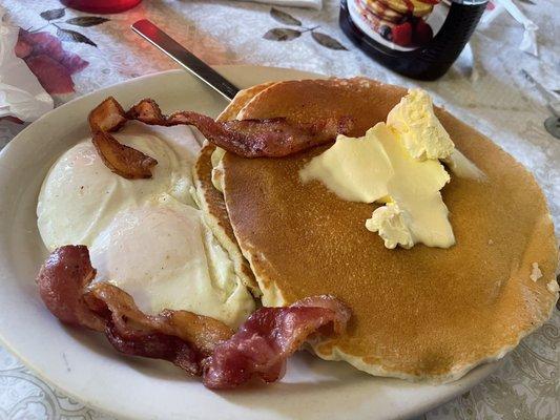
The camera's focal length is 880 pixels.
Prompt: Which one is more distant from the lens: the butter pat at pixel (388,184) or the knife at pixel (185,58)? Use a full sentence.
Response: Out of the butter pat at pixel (388,184) and the knife at pixel (185,58), the one further from the camera is the knife.

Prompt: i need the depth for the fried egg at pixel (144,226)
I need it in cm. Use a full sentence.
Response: In this image, the depth of the fried egg at pixel (144,226) is roughly 43.3 centimetres.

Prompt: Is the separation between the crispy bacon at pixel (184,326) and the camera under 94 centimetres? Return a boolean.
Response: True

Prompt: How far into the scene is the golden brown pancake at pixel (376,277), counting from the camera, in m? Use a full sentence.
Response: In camera coordinates, the golden brown pancake at pixel (376,277) has a depth of 0.419 metres.

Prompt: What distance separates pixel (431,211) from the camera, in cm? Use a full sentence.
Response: Pixel (431,211) is at a depth of 44.3 centimetres.

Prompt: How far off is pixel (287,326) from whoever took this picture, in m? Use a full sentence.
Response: The estimated depth of pixel (287,326) from the camera is 0.390 metres.

